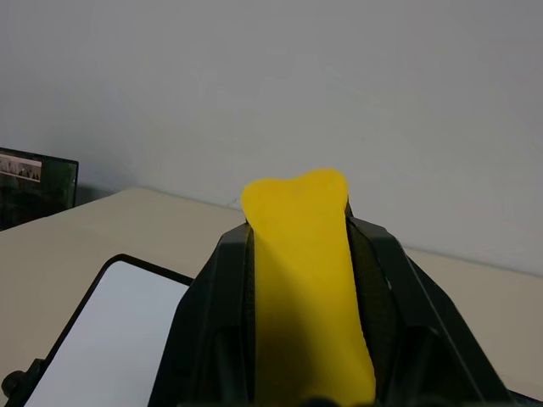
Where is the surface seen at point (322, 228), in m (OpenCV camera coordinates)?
(0.015, 0.007, 0.091)

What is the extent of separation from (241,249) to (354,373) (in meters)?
0.04

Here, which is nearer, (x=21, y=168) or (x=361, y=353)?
(x=361, y=353)

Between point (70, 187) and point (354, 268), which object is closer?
point (354, 268)

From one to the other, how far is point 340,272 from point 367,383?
25mm

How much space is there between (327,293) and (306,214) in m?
0.02

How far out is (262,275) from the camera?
8.6 centimetres

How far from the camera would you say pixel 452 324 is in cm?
6.2

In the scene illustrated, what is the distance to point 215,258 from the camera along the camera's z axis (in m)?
0.08

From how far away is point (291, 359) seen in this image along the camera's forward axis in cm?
7.6

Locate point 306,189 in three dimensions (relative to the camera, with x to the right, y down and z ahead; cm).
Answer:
(1.2, -0.4, 10.1)

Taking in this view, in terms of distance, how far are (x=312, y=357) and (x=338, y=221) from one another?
0.116 feet

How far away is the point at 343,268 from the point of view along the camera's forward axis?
0.278 feet

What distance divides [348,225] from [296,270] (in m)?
0.02

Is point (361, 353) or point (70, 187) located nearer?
point (361, 353)

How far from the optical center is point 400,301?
0.207 ft

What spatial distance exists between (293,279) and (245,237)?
0.62 inches

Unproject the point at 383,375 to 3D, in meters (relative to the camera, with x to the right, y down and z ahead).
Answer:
(0.023, 0.034, 0.065)

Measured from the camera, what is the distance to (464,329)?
0.202ft

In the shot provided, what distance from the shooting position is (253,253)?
0.09 metres

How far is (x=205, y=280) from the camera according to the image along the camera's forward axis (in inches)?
2.80
